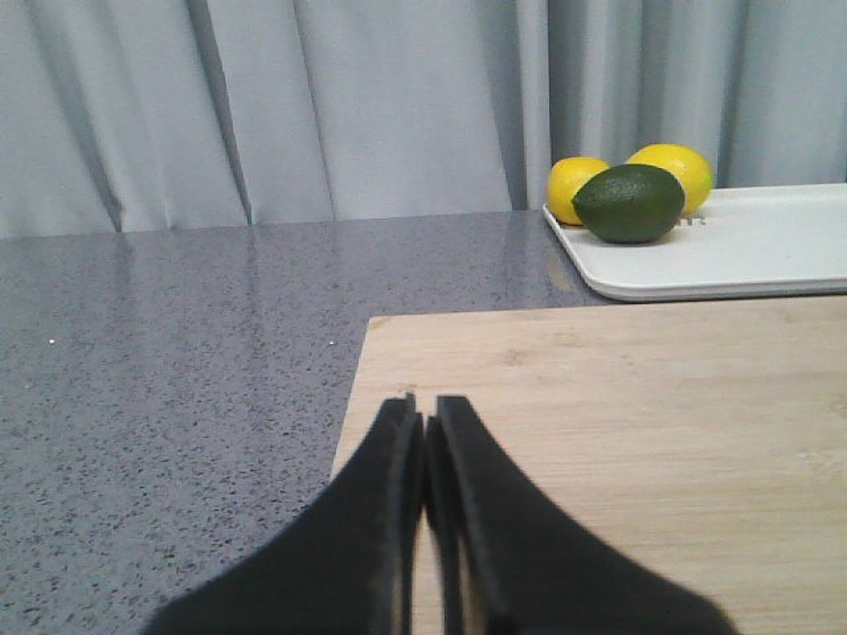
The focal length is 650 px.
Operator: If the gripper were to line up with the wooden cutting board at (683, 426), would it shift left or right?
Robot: right
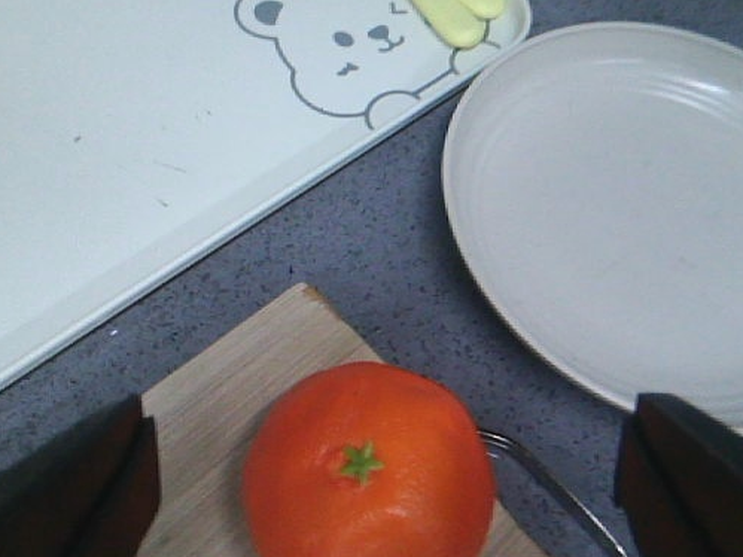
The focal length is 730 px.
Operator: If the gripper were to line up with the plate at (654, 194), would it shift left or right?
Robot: right
